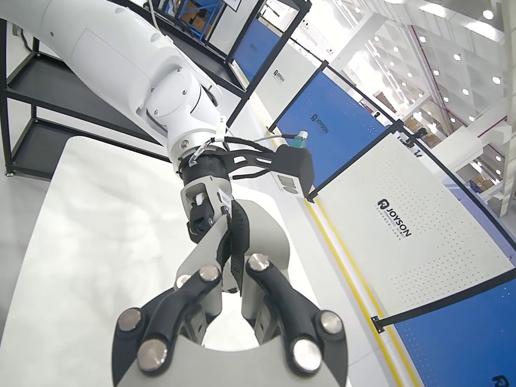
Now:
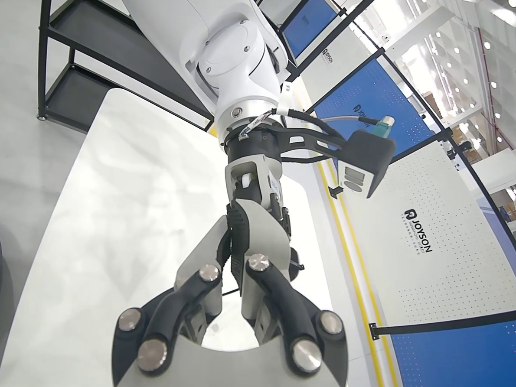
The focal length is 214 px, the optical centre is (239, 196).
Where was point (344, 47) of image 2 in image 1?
[293, 66]
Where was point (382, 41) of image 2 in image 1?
[327, 54]
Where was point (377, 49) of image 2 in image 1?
[321, 63]
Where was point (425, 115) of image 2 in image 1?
[378, 113]
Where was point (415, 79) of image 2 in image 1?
[364, 82]
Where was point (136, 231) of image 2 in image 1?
[114, 266]
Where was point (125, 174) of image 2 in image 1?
[97, 214]
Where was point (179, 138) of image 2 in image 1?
[146, 172]
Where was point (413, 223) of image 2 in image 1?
[388, 212]
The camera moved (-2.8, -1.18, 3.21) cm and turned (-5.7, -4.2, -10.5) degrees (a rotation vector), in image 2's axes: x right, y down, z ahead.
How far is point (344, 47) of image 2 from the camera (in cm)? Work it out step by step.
In image 1: (293, 66)
Lens distortion: too large to triangulate
Depth ≈ 181.8 cm
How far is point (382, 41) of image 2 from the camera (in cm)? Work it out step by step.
In image 1: (327, 54)
Lens distortion: too large to triangulate
Depth ≈ 383.3 cm
